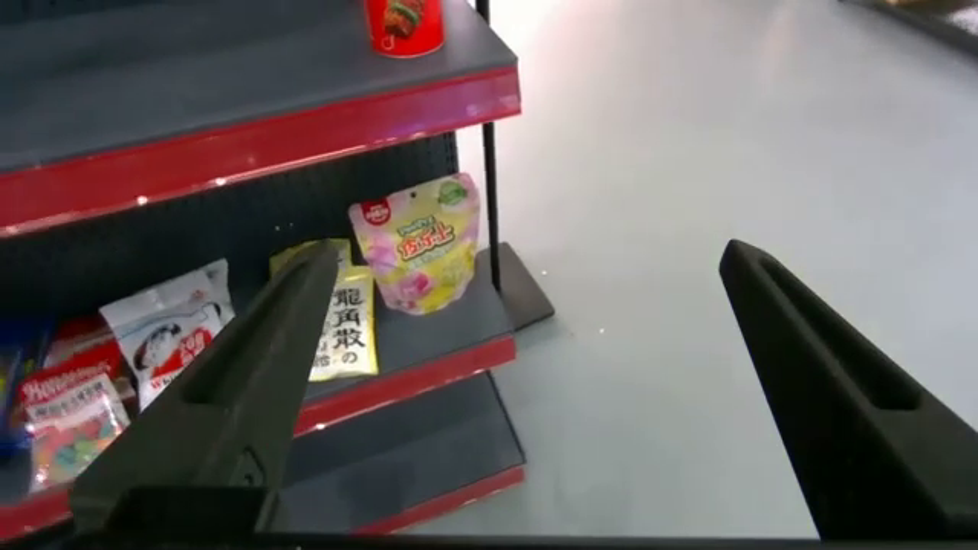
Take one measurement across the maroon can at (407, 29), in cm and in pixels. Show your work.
Real size ~ 6.3 cm
Opposite edges: (369, 29), (442, 29)
Apparent size = 442 - 369 = 73 px
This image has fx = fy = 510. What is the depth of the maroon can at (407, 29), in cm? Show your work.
Depth = focal length * real size / apparent size = 510 * 6.3 / 73 = 44.0 cm
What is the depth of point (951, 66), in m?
2.363
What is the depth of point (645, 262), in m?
1.629
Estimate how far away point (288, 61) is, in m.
0.445
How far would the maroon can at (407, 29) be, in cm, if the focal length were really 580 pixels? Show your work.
Depth = focal length * real size / apparent size = 580 * 6.3 / 73 = 50.1 cm
